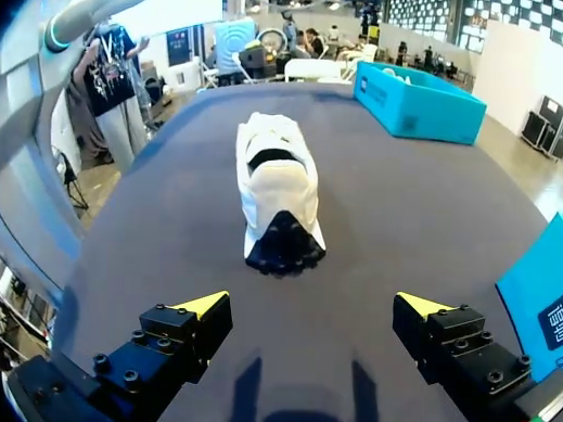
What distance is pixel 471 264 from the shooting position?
0.225m

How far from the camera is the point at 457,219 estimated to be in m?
0.284

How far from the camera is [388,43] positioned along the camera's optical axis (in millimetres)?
4334

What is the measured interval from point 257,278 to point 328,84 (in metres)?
0.920

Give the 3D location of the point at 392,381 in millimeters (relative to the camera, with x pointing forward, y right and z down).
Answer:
(149, 96, 160)

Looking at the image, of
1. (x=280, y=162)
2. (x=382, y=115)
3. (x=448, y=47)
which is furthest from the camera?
(x=448, y=47)

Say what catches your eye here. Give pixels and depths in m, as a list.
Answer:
- shoe [278, 191]: 0.192 m

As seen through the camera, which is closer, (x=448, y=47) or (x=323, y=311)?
(x=323, y=311)

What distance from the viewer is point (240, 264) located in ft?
0.855

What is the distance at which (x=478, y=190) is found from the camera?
0.334 metres

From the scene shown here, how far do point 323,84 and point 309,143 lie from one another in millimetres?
600

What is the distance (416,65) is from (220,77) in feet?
16.635

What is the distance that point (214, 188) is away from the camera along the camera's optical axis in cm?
36.7

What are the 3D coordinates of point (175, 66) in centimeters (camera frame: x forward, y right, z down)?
(376.0, -237.3, -301.1)

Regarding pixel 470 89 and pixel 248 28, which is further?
pixel 470 89

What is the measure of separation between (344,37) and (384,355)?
19.806ft

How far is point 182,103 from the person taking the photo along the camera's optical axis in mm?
3553

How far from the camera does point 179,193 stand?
0.363m
